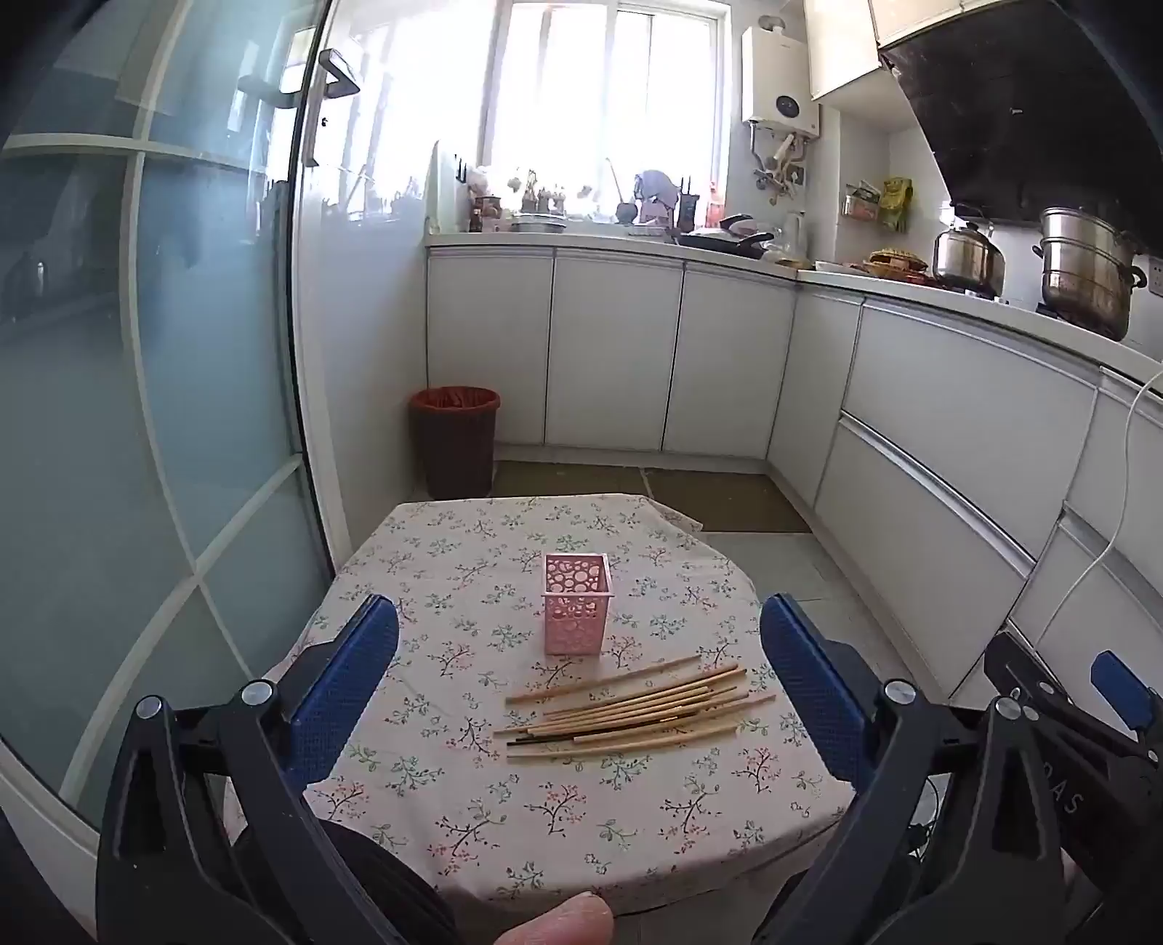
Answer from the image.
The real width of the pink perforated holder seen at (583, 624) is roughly 68 mm.
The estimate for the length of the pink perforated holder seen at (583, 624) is 120 mm.
